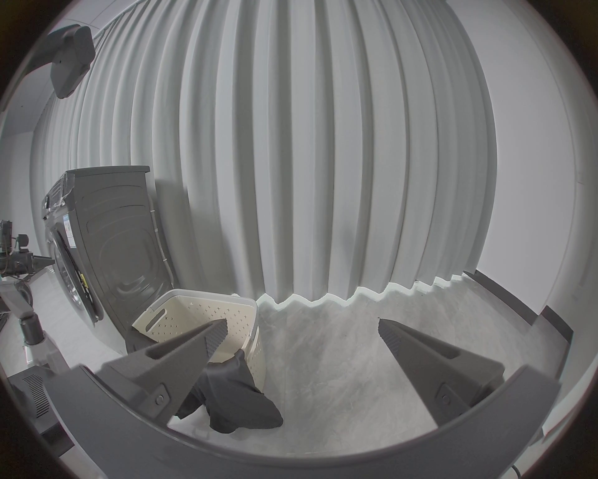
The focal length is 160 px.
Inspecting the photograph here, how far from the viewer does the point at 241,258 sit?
2.703ft

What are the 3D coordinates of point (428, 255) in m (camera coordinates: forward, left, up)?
(0.904, -0.863, -0.106)

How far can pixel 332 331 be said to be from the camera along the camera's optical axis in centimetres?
74.3

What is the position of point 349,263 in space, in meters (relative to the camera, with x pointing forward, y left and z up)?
(0.857, -0.275, -0.129)

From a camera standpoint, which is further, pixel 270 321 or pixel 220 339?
pixel 270 321

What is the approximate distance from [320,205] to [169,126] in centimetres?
91.8

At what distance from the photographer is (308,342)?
2.233ft

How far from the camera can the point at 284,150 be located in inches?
27.47

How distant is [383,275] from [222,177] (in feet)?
3.46

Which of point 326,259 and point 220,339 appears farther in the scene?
point 326,259

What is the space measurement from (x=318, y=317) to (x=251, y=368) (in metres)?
0.53

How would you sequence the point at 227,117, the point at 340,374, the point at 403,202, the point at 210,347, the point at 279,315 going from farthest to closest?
1. the point at 279,315
2. the point at 403,202
3. the point at 227,117
4. the point at 340,374
5. the point at 210,347

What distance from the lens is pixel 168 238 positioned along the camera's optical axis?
74.8 cm

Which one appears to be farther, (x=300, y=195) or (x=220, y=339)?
(x=300, y=195)

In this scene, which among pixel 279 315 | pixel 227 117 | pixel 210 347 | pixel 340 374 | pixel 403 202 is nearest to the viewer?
pixel 210 347

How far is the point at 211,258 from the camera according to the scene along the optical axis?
33.11 inches

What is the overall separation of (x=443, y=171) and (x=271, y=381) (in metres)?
1.38

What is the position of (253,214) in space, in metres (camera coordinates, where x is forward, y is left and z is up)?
(0.805, 0.231, 0.126)

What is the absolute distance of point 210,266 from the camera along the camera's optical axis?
84.2cm

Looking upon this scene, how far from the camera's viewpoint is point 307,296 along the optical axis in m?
0.94

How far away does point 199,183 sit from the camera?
708 millimetres

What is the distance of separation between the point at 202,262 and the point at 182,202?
35.9 cm

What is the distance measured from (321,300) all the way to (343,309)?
146 millimetres
